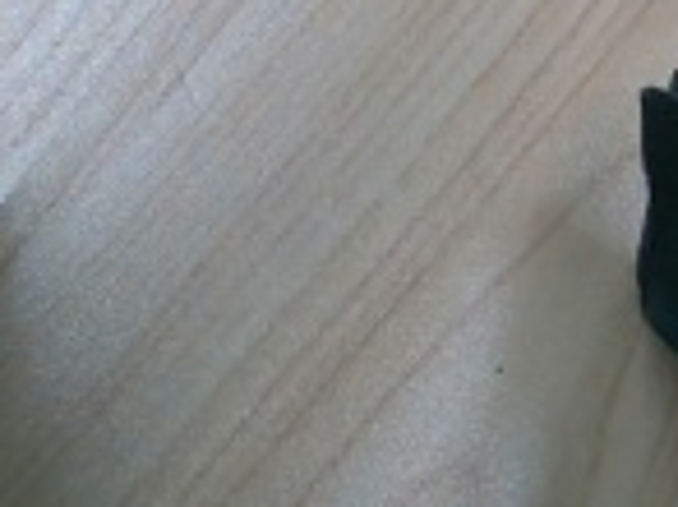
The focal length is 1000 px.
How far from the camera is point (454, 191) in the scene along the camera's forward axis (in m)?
0.11

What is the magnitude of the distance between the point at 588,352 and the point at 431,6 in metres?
0.04

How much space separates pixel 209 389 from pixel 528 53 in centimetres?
5.3

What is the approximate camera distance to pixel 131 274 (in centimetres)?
10.2

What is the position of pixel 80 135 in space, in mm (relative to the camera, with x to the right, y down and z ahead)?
(-28, -13, 107)

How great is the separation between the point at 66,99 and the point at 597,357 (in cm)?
6.2

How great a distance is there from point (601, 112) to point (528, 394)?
0.110ft

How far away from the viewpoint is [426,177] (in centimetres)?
11.0

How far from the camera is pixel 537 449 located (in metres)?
0.10

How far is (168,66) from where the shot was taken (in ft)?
0.36

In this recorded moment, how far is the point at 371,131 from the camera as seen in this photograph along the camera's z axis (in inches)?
4.36

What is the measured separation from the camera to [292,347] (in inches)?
4.01

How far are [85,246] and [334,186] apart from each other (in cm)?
2.7

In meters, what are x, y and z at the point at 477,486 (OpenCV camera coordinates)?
(0.013, 0.022, 0.099)

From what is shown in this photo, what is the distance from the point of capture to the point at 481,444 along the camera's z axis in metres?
0.10

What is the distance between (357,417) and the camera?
0.10 metres

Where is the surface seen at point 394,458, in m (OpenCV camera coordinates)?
(0.005, 0.019, 0.099)
